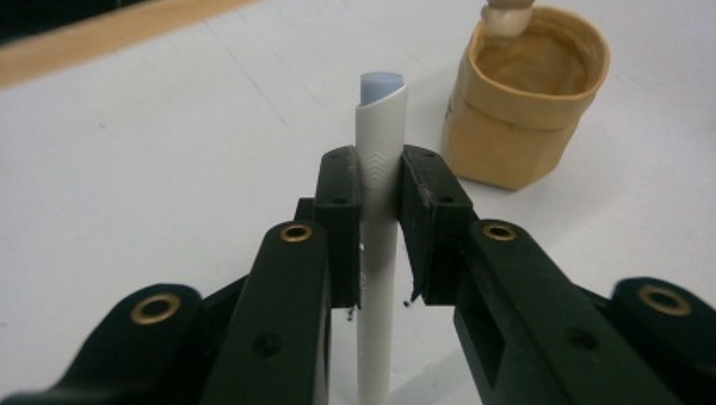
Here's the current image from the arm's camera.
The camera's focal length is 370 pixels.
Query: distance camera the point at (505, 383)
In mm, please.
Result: About 62 mm.
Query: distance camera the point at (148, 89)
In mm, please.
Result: About 284 mm.
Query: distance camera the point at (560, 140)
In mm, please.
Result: About 189 mm.
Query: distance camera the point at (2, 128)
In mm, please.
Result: About 262 mm.
